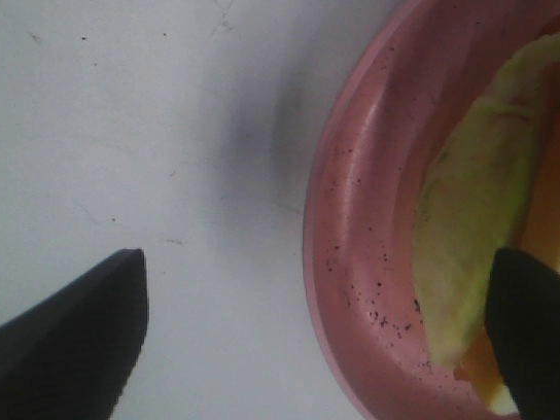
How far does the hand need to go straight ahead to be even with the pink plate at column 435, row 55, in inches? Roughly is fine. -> Estimated 3 in.
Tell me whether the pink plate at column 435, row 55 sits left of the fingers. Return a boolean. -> false
